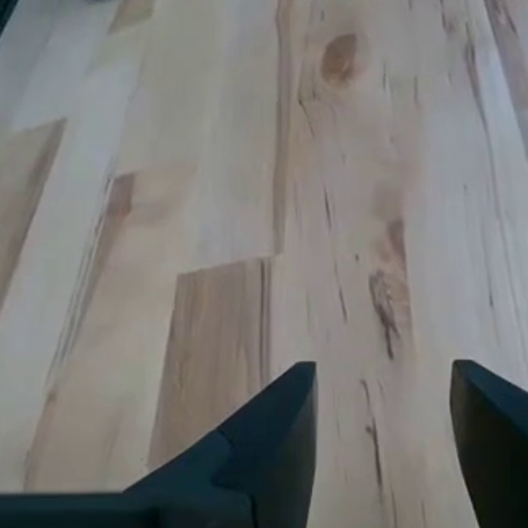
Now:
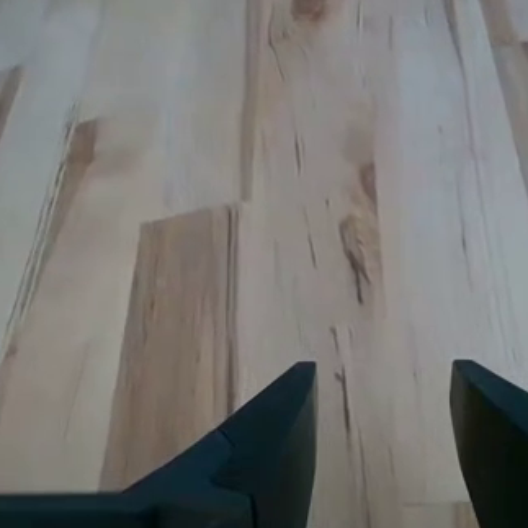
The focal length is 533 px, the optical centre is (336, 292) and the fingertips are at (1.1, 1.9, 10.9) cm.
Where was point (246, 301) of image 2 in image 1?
[279, 353]
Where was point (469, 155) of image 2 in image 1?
[494, 214]
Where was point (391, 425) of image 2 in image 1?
[422, 480]
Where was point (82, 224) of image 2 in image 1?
[120, 275]
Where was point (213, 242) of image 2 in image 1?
[246, 294]
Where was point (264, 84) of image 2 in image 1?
[294, 142]
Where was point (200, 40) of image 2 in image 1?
[233, 98]
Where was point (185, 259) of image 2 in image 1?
[220, 310]
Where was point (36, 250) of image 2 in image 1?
[76, 300]
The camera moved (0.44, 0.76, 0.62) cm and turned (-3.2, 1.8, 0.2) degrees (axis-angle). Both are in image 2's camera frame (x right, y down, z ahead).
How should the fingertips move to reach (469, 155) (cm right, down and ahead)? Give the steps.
Match in image 1: (494, 214)
Lens distortion: small
With the camera's turn undone = (494, 214) rotated by (3.2, -1.8, -0.2) degrees = (477, 184)
Shift in y = 184 - 155 = 29 px
Pixels from centre = 184 - 292 = -108 px
Depth = (focal length · move down - pixels from centre · move ahead) / shift = (533 · 0.76 - (-108) · 0.62) / 29 = (405.08 - (-66.96)) / 29 = 472.04 / 29 = 16.3 cm
Right of the camera = (x - centre x) · depth / focal length = (469 - 336) · 16.3 / 533 = 4.1 cm
Down from the camera = (y - centre y) · depth / focal length = (155 - 292) · 16.3 / 533 = -4.2 cm
From the fingertips = (right, down, depth) - fingertips = (4.1, -4.2, 16.3) - (1.1, 1.9, 10.9) = (3.0, -6.1, 5.4) cm
Between the fingers? no
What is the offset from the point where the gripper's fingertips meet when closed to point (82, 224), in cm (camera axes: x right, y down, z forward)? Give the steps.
Match in image 1: (120, 275)
Lens distortion: small
With the camera's turn undone = (120, 275) rotated by (3.2, -1.8, -0.2) degrees = (99, 245)
Shift in y = 245 - 224 = 21 px
Pixels from centre = 245 - 292 = -47 px
Depth = (focal length · move down - pixels from centre · move ahead) / shift = (533 · 0.76 - (-47) · 0.62) / 21 = (405.08 - (-29.14)) / 21 = 434.22 / 21 = 20.7 cm
Right of the camera = (x - centre x) · depth / focal length = (82 - 336) · 20.7 / 533 = -9.9 cm
Down from the camera = (y - centre y) · depth / focal length = (224 - 292) · 20.7 / 533 = -2.6 cm
From the fingertips = (right, down, depth) - fingertips = (-9.9, -2.6, 20.7) - (1.1, 1.9, 10.9) = (-11.0, -4.5, 9.8) cm
Between the fingers? no
